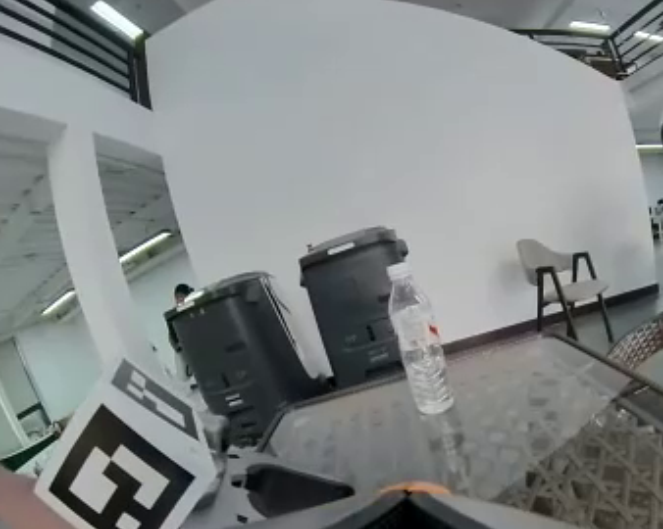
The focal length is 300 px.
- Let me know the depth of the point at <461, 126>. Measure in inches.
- 79.5 inches
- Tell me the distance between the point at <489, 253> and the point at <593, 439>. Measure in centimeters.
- 202.5 centimeters
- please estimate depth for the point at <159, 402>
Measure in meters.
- 0.143 meters
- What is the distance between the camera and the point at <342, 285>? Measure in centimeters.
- 149.5 centimeters
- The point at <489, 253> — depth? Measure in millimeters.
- 2013 millimeters
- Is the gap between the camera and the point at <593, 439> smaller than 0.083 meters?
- No
